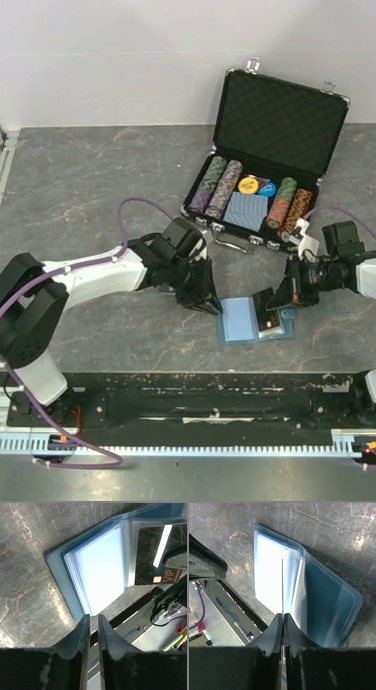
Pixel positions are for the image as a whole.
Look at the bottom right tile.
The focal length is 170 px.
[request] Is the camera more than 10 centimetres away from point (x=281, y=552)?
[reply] Yep.
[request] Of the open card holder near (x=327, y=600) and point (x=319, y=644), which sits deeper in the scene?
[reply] Point (x=319, y=644).
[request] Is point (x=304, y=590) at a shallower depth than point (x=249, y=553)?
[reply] Yep.
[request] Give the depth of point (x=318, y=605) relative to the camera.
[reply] 16.7 centimetres.
